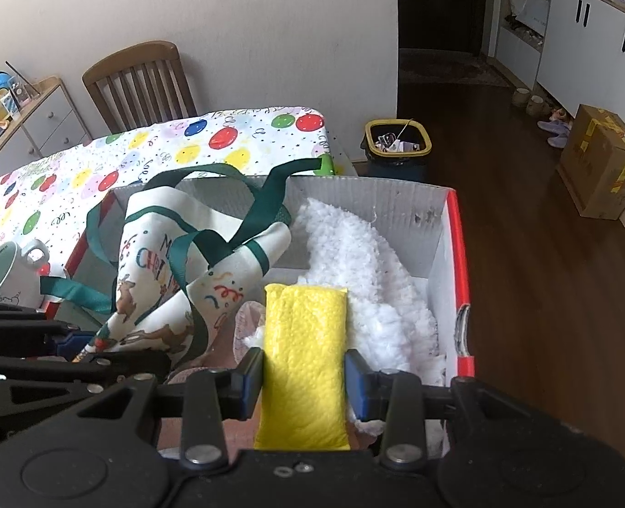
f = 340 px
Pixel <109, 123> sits 109.9 cm from the camera.
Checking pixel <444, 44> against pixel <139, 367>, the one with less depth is pixel <139, 367>.
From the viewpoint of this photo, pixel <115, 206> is 25.4 cm away.
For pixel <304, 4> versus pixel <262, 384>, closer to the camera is pixel <262, 384>.
